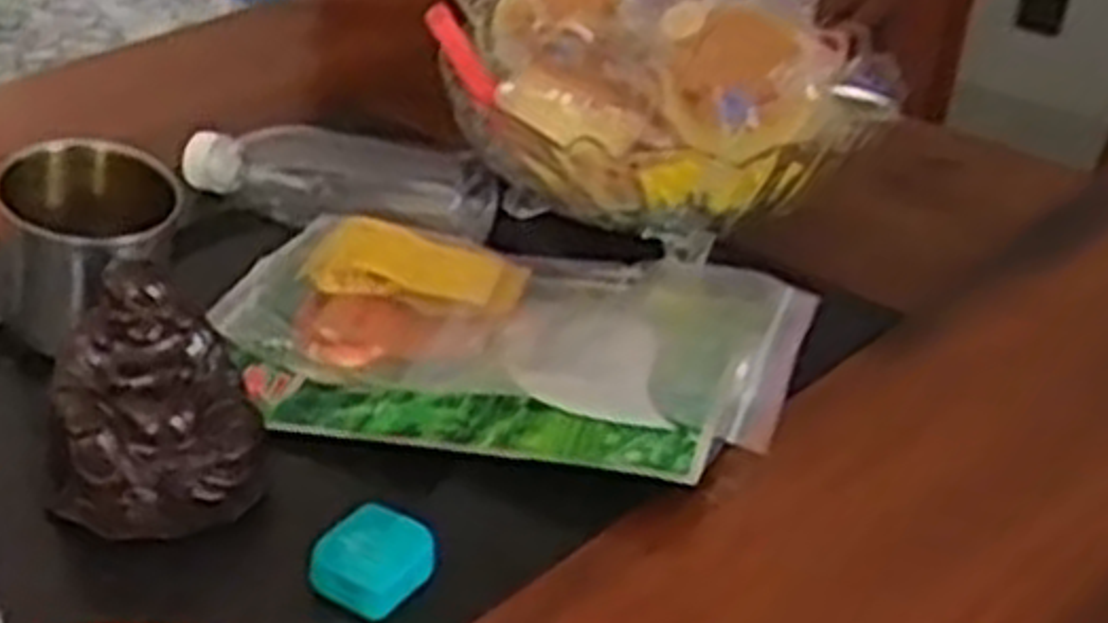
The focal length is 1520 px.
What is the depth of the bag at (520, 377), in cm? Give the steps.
Endpoints: (209, 308), (789, 385)
Physical span ≈ 27.8 cm
Span in pixels = sqrt((789 - 209)^2 + (385 - 308)^2) = 585 px
Distance from the camera = focal length * physical span / span in pixels = 1520 * 27.8 / 585 = 72.2 cm
